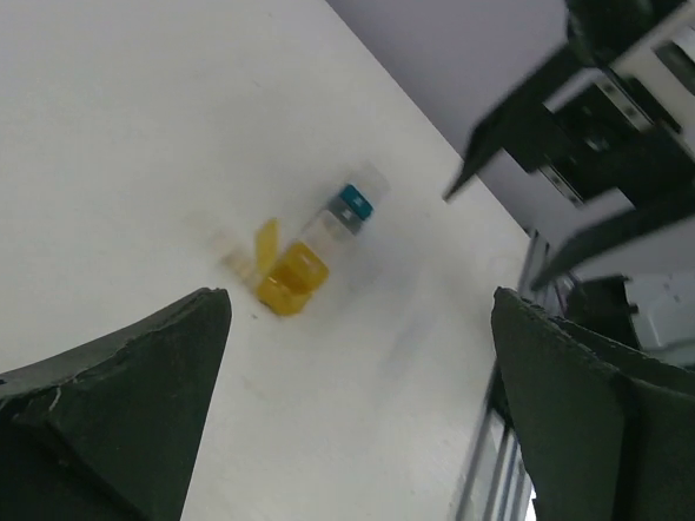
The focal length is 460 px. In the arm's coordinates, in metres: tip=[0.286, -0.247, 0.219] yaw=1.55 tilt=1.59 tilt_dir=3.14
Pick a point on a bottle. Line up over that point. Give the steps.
Bottle: pixel (300, 270)
Spot straight below the gripper: (154, 448)
Offset right in the picture ≈ 0.069 m
Offset up in the picture ≈ 0.149 m
Picture right, in the arm's axes = (cos(yaw), sin(yaw)) = (cos(1.55), sin(1.55)) = (0.021, 1.000)
Picture up, in the arm's axes = (-sin(yaw), cos(yaw)) = (-1.000, 0.021)
Move = offset right × picture right + offset up × picture up = 0.069 × (0.021, 1.000) + 0.149 × (-1.000, 0.021) = (-0.148, 0.072) m
Target = tip + move = (0.286, -0.247) + (-0.148, 0.072) = (0.138, -0.175) m
Distance to move = √((-0.148)² + 0.072²) = 0.165 m
Lined up already (within 0.02 m)? 0.165 ≥ 0.02, so no
